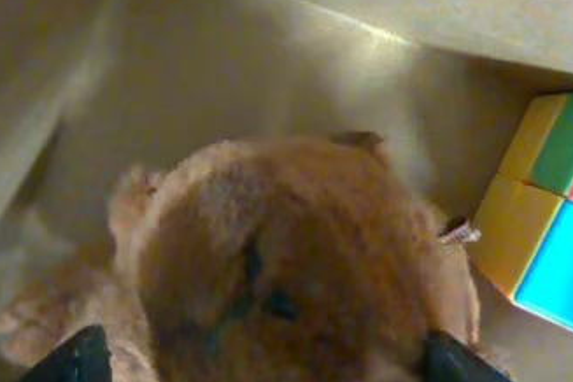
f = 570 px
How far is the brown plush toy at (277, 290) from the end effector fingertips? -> About 1.2 cm.
